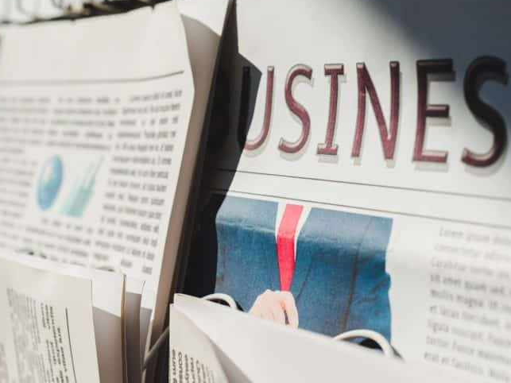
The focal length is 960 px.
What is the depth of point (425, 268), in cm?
61.9
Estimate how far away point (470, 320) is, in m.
0.598
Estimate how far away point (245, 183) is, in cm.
74.2
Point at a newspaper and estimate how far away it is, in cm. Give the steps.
Position in the image: (97, 138)
Endpoints: (48, 257), (156, 6)
Span in pixels = sqrt((156 - 48)**2 + (257 - 6)**2) = 273 px
Actual span ~ 23.5 cm
Distance from the camera = focal length * actual span / span in pixels = 960 * 23.5 / 273 = 82.6 cm
